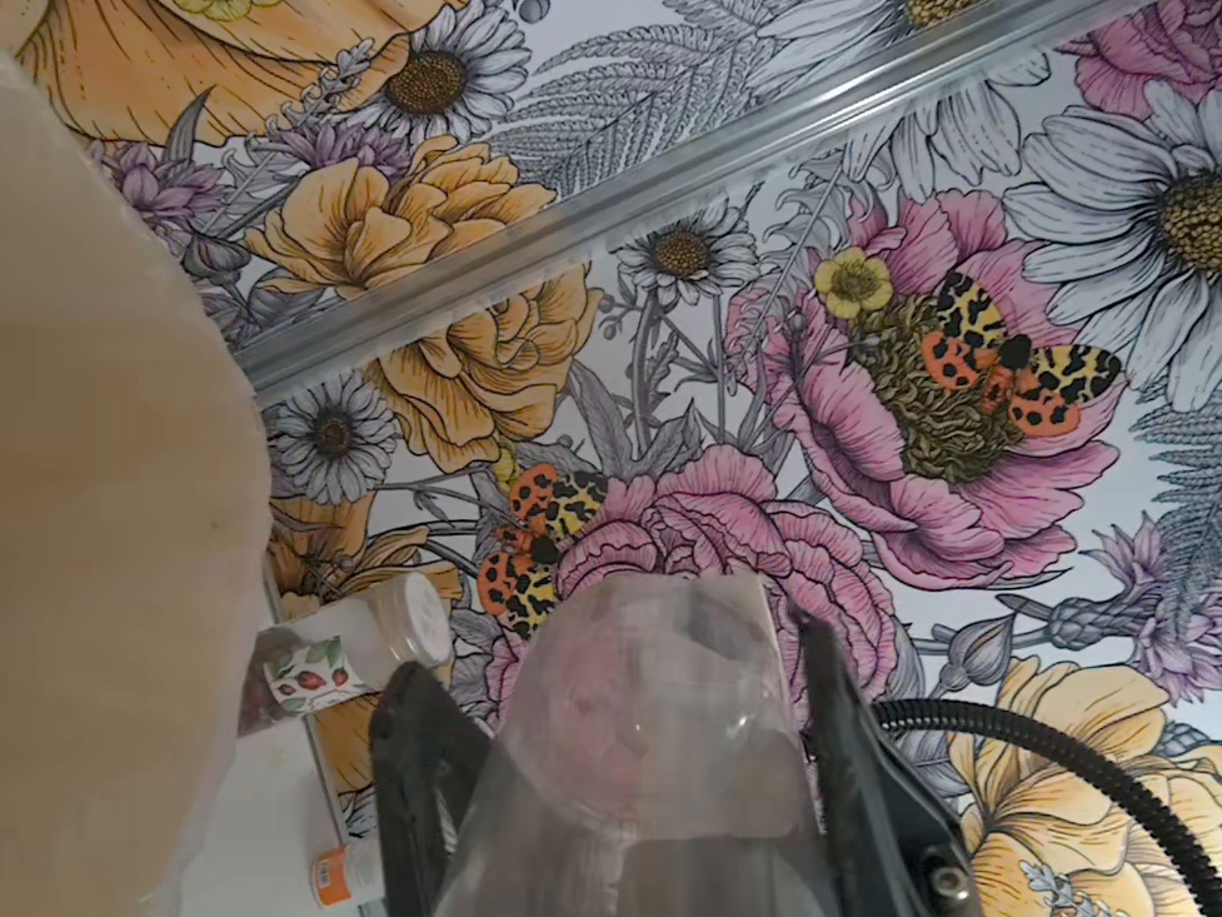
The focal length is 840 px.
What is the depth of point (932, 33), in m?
0.700
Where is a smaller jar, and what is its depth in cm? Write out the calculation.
Pixel: (320, 661)
Endpoints: (318, 609), (354, 697)
Span in the image = √((354 - 318)² + (697 - 609)²) = 95 px
Actual span ≈ 6.3 cm
Depth = focal length × actual span / span in the image = 840 × 6.3 / 95 = 55.7 cm
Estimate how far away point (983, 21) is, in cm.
69.7
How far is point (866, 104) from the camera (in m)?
0.723
